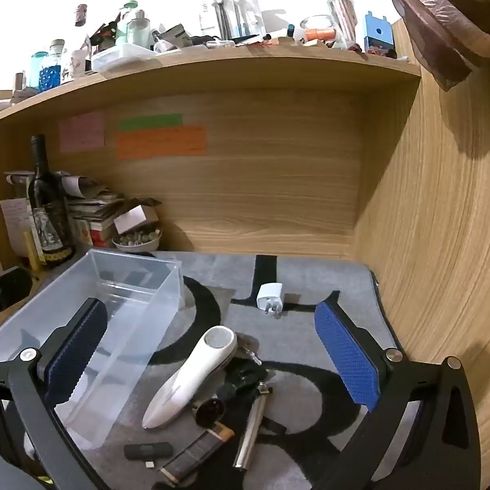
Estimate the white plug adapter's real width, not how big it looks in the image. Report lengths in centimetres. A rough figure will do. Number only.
4
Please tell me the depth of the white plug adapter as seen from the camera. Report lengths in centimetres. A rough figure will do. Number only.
34
